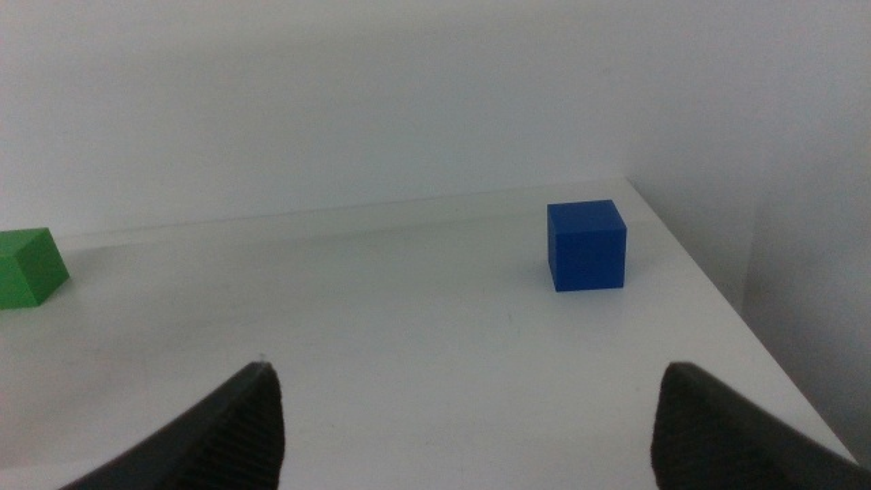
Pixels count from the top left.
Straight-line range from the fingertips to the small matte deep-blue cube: 13.8 inches.
